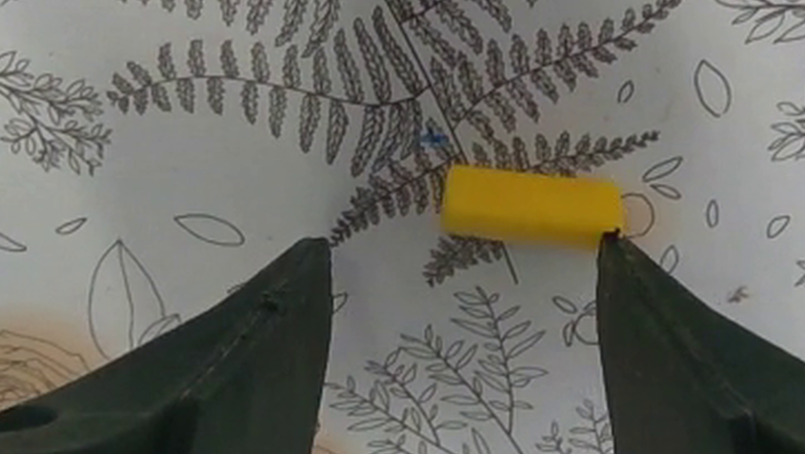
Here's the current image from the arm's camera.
Ignore everything else; how wide is the small yellow cap located at (499, 205) (centimeters)?
Answer:
Somewhere near 1.1 cm.
length the small yellow cap located at (499, 205) please
[centimeters]
Answer:
3.2 cm or so.
How far does the small yellow cap located at (499, 205) lie from the point of view of this shot (centimeters)?
Answer:
Estimated at 15.1 cm.
